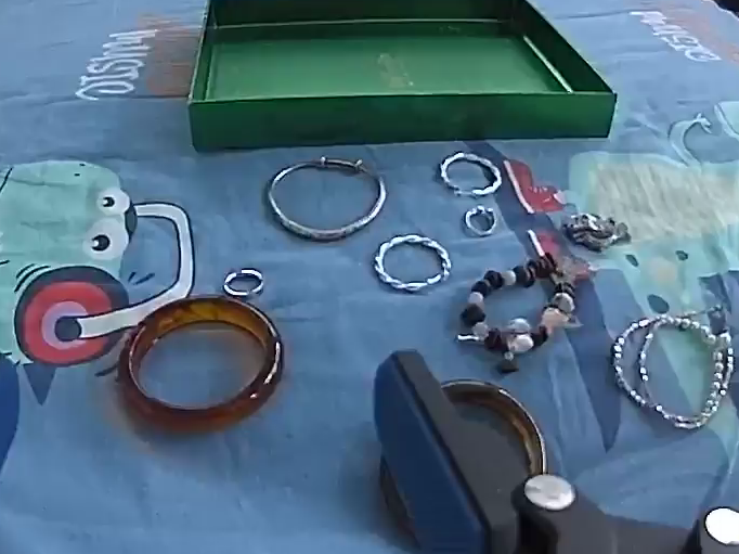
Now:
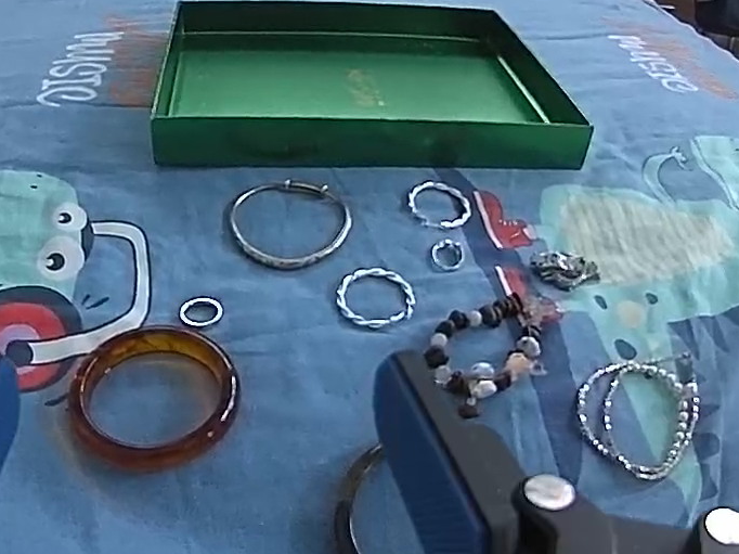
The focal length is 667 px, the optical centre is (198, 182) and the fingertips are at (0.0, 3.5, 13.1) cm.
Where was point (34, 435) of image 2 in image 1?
[84, 405]
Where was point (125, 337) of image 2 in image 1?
[171, 308]
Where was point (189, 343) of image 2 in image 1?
[233, 311]
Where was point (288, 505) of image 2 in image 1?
[335, 463]
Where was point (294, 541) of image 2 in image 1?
[342, 496]
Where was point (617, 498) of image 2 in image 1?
[655, 450]
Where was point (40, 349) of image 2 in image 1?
[89, 324]
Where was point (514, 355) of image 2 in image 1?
[549, 310]
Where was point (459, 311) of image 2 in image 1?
[495, 272]
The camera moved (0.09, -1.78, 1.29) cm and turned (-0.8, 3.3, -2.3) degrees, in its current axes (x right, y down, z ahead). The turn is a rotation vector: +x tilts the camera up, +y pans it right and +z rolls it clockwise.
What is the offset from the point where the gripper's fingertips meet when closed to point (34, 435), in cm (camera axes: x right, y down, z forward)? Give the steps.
In image 1: (84, 405)
Lens distortion: too large to triangulate
Estimated depth ≈ 28.0 cm
Right of the camera ≈ -7.4 cm
Down from the camera ≈ 11.4 cm
From the fingertips = (right, down, depth) - fingertips = (-7.4, 11.4, 28.0) - (0.0, 3.5, 13.1) = (-7.4, 7.9, 14.9) cm
Between the fingers? no
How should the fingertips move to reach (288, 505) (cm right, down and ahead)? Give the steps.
In image 1: (335, 463)
Lens distortion: too large to triangulate
Estimated depth ≈ 24.9 cm
Right of the camera ≈ 3.7 cm
Down from the camera ≈ 13.2 cm
From the fingertips = (right, down, depth) - fingertips = (3.7, 13.2, 24.9) - (0.0, 3.5, 13.1) = (3.7, 9.7, 11.8) cm
Between the fingers? no
